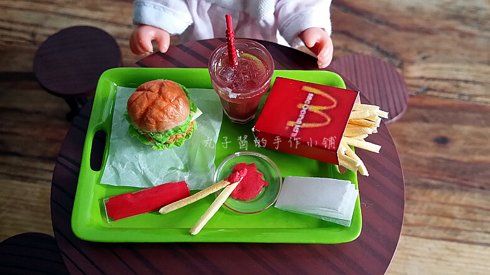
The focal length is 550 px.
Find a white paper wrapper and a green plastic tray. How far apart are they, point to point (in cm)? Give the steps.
White paper wrapper: at (167, 160), depth ≈ 13.5 cm
Green plastic tray: at (190, 213), depth ≈ 13.0 cm
Difference in the image plane ≈ 1.4 cm
Depth difference = 13.5 − 13.0 = 0.5 cm
Straight-line distance = √(difference in the image plane² + depth difference²) = √(1.4² + 0.5²) = 1.5 cm
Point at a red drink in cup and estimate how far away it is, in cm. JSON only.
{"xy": [241, 78], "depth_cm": 12.8}
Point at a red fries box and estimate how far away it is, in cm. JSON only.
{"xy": [304, 119], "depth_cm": 12.6}
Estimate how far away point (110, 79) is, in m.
0.14
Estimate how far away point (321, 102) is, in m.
0.13
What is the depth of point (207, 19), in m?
0.16
